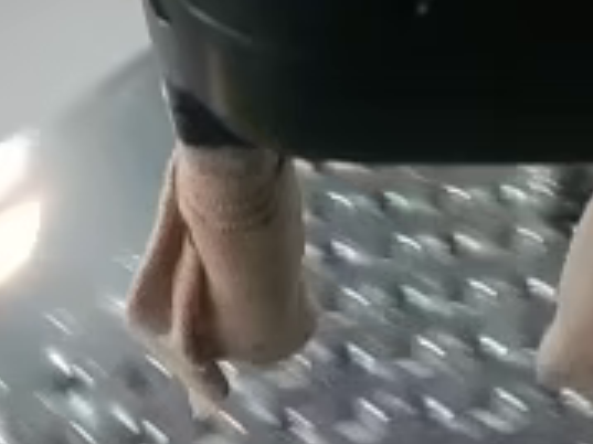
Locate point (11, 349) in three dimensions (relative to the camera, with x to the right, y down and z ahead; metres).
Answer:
(-0.059, 0.027, 0.215)

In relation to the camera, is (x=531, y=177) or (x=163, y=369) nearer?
(x=163, y=369)

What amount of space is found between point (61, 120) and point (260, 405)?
0.098 metres

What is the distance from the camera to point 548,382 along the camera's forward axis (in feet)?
0.667

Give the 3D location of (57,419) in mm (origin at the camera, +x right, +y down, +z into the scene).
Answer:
(-47, 39, 204)

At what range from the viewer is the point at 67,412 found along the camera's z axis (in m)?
0.205

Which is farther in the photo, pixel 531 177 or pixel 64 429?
pixel 531 177

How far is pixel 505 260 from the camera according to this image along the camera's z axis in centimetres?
22.6

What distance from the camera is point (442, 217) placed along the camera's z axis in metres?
0.235

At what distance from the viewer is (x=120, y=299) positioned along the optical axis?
22.2 centimetres

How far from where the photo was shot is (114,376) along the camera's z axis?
210 millimetres

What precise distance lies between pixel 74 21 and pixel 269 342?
167 mm

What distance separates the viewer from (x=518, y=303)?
21.8 centimetres

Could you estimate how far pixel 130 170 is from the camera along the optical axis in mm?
248

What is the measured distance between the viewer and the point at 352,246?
23.1 cm

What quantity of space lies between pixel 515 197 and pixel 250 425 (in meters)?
0.086

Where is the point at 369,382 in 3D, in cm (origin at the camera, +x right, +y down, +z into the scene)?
(1.5, 3.3, 20.6)

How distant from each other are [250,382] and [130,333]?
0.094 feet
